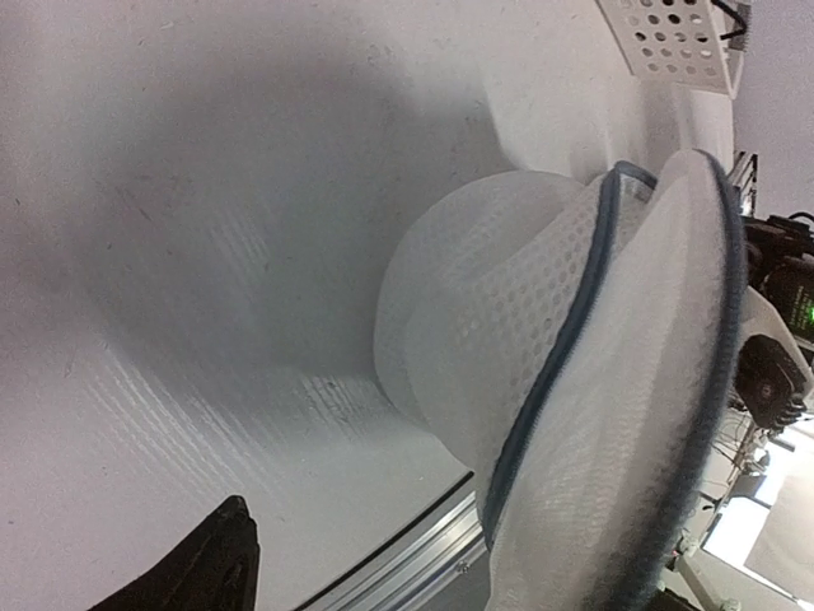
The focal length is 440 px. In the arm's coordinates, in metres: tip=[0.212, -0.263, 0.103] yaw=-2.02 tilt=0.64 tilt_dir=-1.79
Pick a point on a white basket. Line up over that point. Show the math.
White basket: at (668, 38)
Where the gripper would land: (251, 368)
Gap right in the picture ≈ 0.259 m
Gap up in the picture ≈ 0.179 m
Picture right, in the arm's axes = (cos(yaw), sin(yaw)) = (cos(-2.02), sin(-2.02)) = (-0.434, -0.901)
Picture up, in the arm's axes = (-sin(yaw), cos(yaw)) = (0.901, -0.434)
Move = gap right * picture right + gap up * picture up = 0.259 * (-0.434, -0.901) + 0.179 * (0.901, -0.434) = (0.049, -0.311) m
New position = tip + move = (0.212, -0.263) + (0.049, -0.311) = (0.261, -0.574) m
Distance to move = sqrt(0.049^2 + (-0.311)^2) = 0.315 m
Lined up before moving (within 0.02 m)? 0.315 >= 0.02, so no
